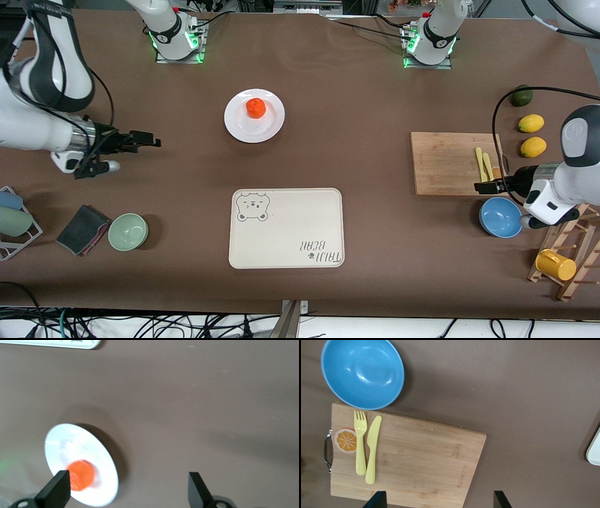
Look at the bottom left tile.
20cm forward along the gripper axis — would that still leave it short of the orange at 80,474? Yep
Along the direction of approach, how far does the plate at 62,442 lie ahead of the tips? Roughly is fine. Roughly 36cm ahead of the tips.
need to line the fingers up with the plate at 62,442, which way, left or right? The plate at 62,442? left.
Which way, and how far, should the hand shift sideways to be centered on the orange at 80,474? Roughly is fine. About 14cm left, I think.
